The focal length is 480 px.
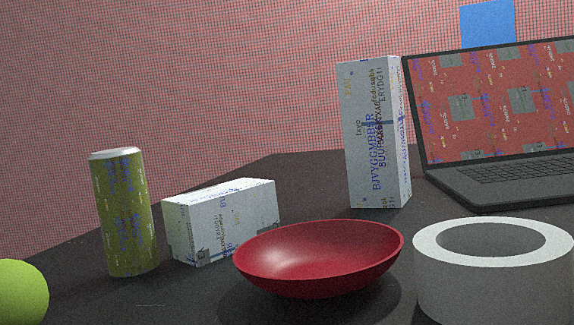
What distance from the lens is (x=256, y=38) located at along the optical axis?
2532 millimetres

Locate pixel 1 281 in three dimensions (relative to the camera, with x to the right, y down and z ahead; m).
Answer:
(-0.218, 0.091, 0.369)

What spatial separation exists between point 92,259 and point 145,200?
14.3 cm

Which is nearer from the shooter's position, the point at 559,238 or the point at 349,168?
the point at 559,238

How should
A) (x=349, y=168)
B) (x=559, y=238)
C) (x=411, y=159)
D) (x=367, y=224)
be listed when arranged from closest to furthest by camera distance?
(x=559, y=238), (x=367, y=224), (x=349, y=168), (x=411, y=159)

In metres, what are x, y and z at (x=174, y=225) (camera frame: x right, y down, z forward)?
(-0.125, 0.069, 0.529)

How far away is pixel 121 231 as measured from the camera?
48.9cm

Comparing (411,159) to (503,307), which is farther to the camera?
(411,159)

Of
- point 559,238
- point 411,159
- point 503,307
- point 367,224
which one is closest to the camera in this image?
point 503,307

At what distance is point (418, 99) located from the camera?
2.727 ft

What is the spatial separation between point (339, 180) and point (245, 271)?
1.626 feet

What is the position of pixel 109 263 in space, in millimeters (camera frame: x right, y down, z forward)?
(-185, 106, 501)

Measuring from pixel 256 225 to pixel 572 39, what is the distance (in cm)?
68.5

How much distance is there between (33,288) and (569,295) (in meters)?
0.40

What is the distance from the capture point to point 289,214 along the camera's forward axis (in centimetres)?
67.3

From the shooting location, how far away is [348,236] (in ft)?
1.59

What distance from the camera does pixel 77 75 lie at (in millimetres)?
2690

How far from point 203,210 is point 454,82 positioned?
1.775 feet

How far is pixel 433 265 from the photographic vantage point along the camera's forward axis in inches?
12.98

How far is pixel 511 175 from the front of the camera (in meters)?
0.68

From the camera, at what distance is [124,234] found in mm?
490

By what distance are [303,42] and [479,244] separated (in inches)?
87.74
